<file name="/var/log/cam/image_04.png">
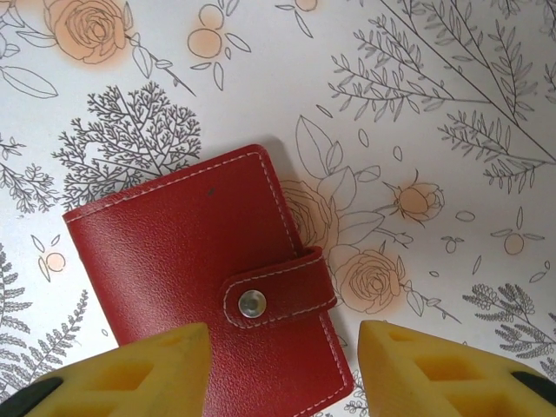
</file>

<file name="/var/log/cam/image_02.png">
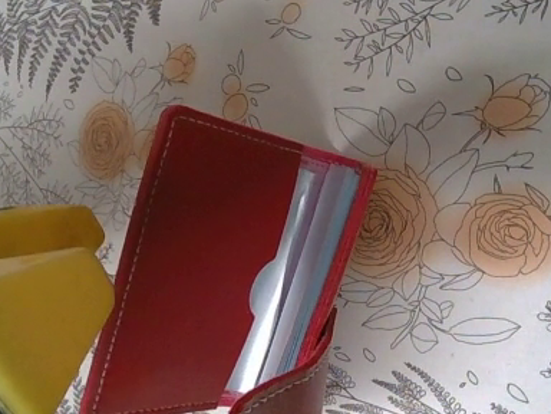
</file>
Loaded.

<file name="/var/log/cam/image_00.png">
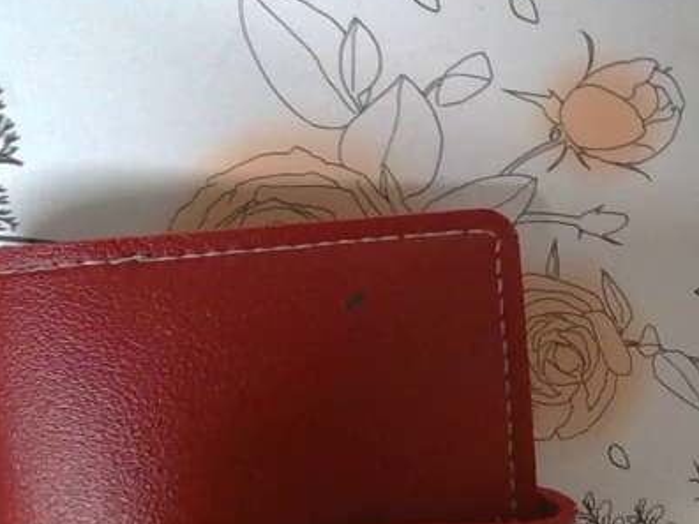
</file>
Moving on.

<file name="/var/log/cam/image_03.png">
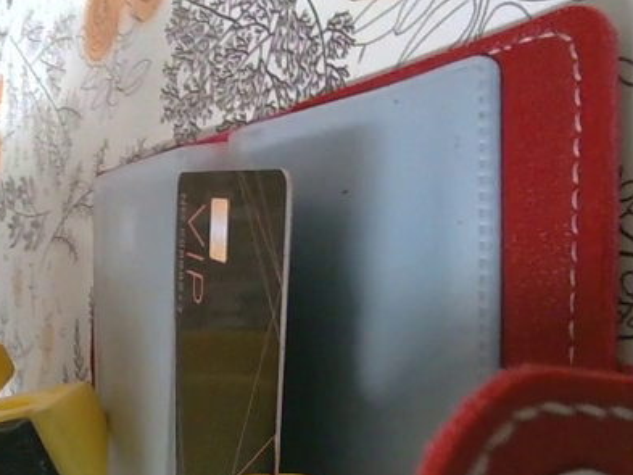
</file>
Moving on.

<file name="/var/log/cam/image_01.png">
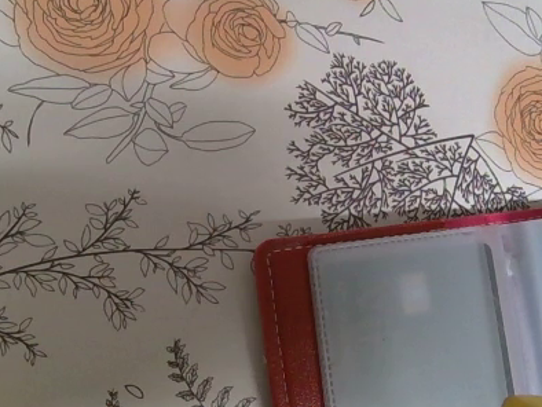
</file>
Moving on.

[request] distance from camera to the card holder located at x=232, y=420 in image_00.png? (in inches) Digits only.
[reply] 3.5
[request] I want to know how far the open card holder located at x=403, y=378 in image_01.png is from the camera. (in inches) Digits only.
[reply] 5.7
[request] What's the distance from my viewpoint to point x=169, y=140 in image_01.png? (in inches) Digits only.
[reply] 5.6
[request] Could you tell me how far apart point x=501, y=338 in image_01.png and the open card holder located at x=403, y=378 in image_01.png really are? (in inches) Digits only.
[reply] 1.4
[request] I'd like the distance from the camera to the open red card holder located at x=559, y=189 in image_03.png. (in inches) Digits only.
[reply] 2.9
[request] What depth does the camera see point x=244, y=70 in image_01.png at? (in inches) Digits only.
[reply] 6.0
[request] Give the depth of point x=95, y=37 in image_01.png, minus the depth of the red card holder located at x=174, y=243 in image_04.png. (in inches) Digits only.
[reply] 0.9
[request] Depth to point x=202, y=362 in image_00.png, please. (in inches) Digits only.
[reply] 3.6
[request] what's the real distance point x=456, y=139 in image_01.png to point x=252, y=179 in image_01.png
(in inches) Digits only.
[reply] 2.7
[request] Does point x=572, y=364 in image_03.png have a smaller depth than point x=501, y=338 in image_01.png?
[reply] Yes.
